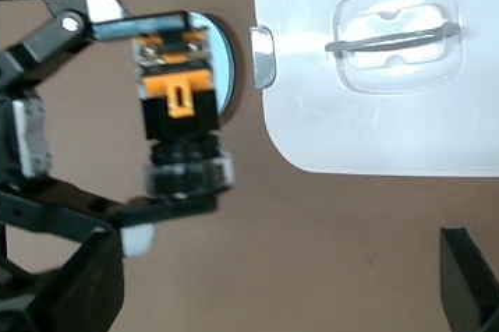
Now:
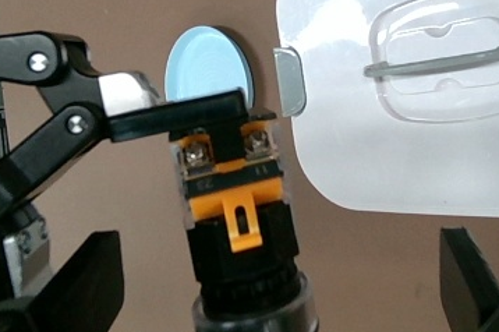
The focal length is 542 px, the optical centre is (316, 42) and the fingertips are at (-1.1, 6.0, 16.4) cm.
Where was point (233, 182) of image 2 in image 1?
[175, 70]
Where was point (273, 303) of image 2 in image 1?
[200, 157]
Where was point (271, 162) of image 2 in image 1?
[203, 59]
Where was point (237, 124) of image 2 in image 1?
[181, 32]
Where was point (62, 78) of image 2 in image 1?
out of view
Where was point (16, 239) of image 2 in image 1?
[22, 103]
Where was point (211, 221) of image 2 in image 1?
[158, 97]
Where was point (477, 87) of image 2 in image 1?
[419, 63]
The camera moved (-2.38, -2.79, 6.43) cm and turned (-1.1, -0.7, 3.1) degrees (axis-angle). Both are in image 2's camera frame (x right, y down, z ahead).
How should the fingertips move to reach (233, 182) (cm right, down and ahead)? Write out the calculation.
Match in image 1: (175, 70)
Lens distortion: small
Corrected for the turn = (175, 70) rotated by (1.1, 0.7, -3.1) degrees = (184, 67)
Shift in y = 67 - 182 = -115 px
Pixels from centre = 67 - 42 = 25 px
Depth = (focal length × move down - pixels from centre × move ahead) / shift = (542 × (-2.79) - 25 × 6.43) / (-115) = (-1512.18 - 160.75) / (-115) = -1672.93 / (-115) = 14.5 cm
Right of the camera = (x - centre x) × depth / focal length = (233 - 316) × 14.5 / 542 = -2.2 cm
Down from the camera = (y - centre y) × depth / focal length = (182 - 42) × 14.5 / 542 = 3.7 cm
Offset = (right, down, depth) - fingertips = (-2.2, 3.7, 14.5) - (-1.1, 6.0, 16.4) = (-1.1, -2.3, -1.9) cm
Between the fingers? no
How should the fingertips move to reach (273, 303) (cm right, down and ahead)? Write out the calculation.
Match in image 1: (200, 157)
Lens distortion: small
Corrected for the turn = (200, 157) rotated by (1.1, 0.7, -3.1) degrees = (213, 152)
Shift in y = 152 - 303 = -151 px
Pixels from centre = 152 - 42 = 110 px
Depth = (focal length × move down - pixels from centre × move ahead) / shift = (542 × (-2.79) - 110 × 6.43) / (-151) = (-1512.18 - 707.3) / (-151) = -2219.48 / (-151) = 14.7 cm
Right of the camera = (x - centre x) × depth / focal length = (273 - 316) × 14.7 / 542 = -1.2 cm
Down from the camera = (y - centre y) × depth / focal length = (303 - 42) × 14.7 / 542 = 7.1 cm
Offset = (right, down, depth) - fingertips = (-1.2, 7.1, 14.7) - (-1.1, 6.0, 16.4) = (-0.1, 1.1, -1.7) cm
Between the fingers? yes
